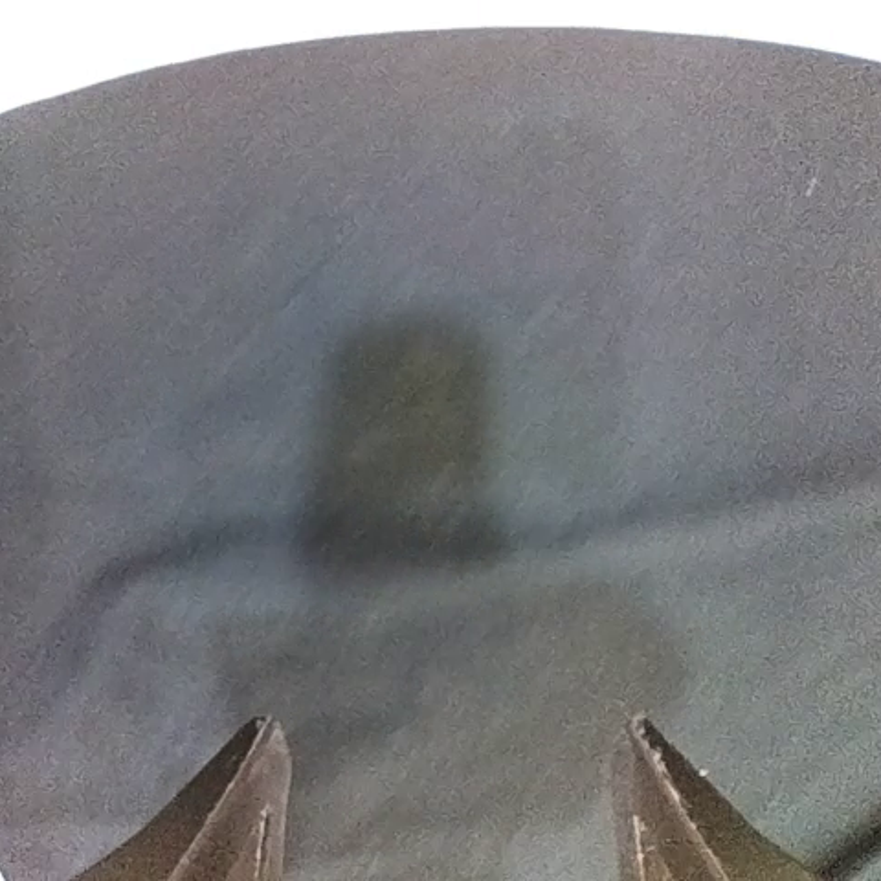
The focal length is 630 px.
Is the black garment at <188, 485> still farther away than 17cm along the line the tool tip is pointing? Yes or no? no
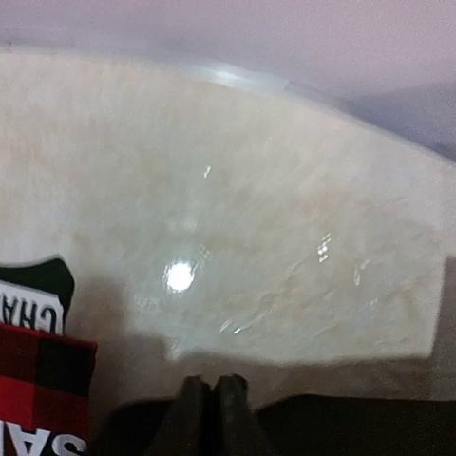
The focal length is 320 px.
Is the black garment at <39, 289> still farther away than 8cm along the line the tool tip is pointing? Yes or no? yes
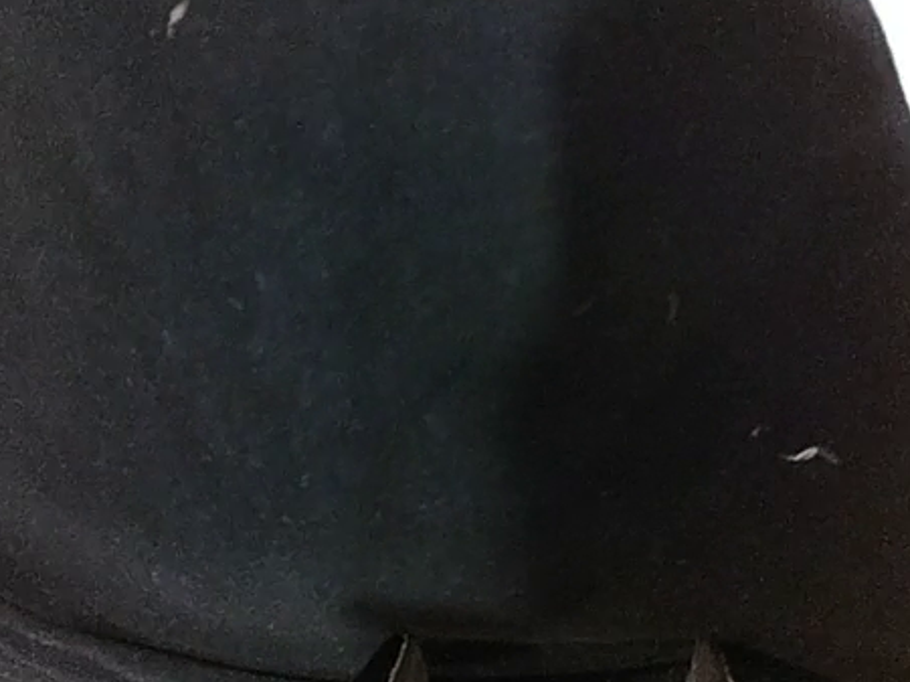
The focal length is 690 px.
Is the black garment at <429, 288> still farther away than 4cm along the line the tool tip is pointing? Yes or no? no
